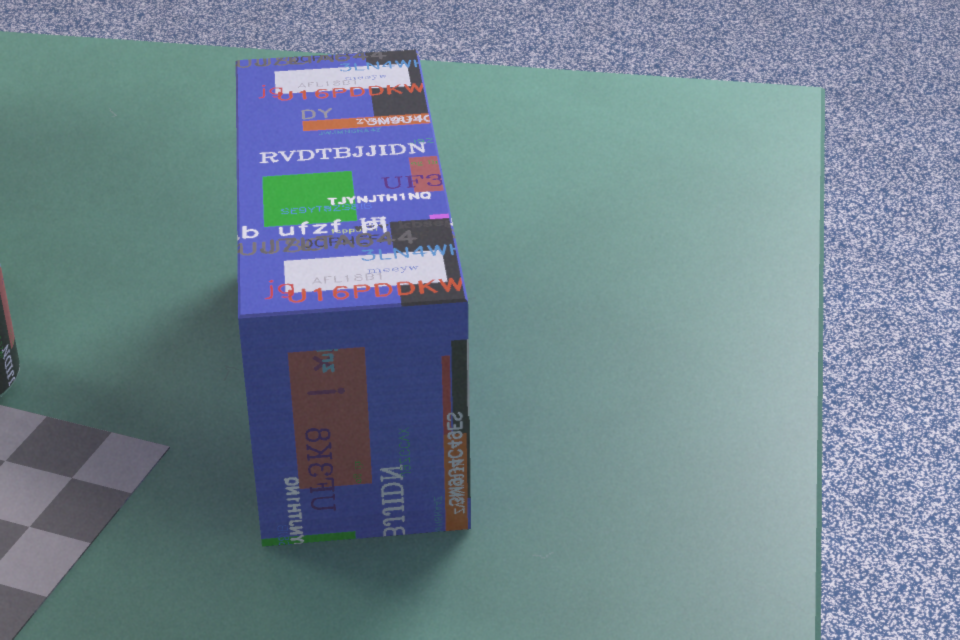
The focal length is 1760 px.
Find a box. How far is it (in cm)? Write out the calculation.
Position in the image: (349, 301)
Endpoints: (238, 304), (464, 285)
Size in the image = sqrt((464 - 238)^2 + (304 - 285)^2) = 227 px
Actual size ≈ 6.8 cm
Depth = focal length * actual size / size in the image = 1760 * 6.8 / 227 = 52.7 cm
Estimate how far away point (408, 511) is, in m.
0.567
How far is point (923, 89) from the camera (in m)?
2.227
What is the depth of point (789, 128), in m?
0.797
